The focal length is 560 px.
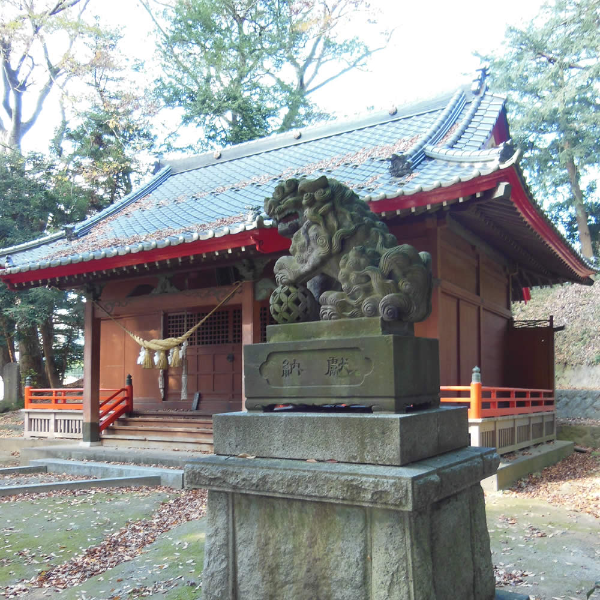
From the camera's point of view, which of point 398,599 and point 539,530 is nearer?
point 398,599

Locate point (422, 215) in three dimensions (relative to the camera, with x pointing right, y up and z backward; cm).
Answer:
(184, 127, -851)

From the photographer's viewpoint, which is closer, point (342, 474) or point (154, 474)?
point (342, 474)

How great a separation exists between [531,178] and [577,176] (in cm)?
167

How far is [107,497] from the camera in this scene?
7836 millimetres

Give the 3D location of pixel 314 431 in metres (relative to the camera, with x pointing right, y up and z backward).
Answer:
(0.08, -0.72, -3.10)

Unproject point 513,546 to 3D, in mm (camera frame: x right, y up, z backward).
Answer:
(2067, -2387, -5457)

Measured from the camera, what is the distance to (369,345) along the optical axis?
3.16m

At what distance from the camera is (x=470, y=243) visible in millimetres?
10055

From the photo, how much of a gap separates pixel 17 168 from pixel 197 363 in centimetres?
1095

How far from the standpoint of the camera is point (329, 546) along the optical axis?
2961mm

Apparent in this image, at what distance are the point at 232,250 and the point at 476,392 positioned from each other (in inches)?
165

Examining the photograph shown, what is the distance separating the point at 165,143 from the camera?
2306 centimetres

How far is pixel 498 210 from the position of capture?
8.50 m

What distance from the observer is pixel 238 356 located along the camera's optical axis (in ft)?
39.2

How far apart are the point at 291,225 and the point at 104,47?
72.8 feet

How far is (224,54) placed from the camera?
25250 millimetres

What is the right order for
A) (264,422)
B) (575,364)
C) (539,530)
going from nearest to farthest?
(264,422) < (539,530) < (575,364)

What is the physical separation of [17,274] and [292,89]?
1809cm

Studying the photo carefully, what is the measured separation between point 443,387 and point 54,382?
1618 centimetres

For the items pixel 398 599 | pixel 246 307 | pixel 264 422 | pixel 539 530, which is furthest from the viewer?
pixel 246 307

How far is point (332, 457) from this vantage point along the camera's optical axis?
9.91 feet

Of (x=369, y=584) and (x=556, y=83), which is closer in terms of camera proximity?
(x=369, y=584)
